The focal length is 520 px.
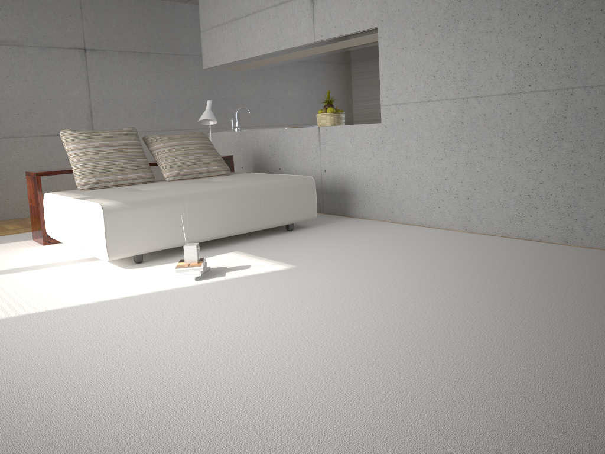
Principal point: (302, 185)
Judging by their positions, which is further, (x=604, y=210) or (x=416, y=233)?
(x=416, y=233)

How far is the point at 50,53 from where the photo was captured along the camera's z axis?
23.8 ft

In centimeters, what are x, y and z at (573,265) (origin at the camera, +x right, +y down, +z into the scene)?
(180, 53, 347)

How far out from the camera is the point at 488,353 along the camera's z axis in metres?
2.23

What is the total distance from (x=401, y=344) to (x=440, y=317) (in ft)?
1.32

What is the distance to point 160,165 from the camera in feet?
18.3

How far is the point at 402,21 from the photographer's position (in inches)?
195

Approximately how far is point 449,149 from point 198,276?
8.28 ft

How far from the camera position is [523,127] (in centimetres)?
418

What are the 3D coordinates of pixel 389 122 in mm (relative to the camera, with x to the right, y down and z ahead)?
(870, -624, 5215)

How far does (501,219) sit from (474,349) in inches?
93.4

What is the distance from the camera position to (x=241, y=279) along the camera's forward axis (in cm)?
354

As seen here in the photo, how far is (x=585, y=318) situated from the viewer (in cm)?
255

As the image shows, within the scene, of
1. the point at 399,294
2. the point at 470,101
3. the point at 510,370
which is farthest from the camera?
the point at 470,101

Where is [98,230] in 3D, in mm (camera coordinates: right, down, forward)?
(-1520, 336, 3900)

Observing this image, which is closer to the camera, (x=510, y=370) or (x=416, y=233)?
(x=510, y=370)

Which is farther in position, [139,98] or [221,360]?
[139,98]

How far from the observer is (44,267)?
4201 millimetres

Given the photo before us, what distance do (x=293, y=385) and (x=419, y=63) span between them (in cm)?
360

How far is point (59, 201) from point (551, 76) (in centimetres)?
422

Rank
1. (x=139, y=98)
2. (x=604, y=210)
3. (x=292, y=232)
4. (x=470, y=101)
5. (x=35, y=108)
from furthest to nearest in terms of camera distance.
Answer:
(x=139, y=98), (x=35, y=108), (x=292, y=232), (x=470, y=101), (x=604, y=210)

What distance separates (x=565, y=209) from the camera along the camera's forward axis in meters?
4.00

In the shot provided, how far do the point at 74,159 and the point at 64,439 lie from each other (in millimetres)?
3801
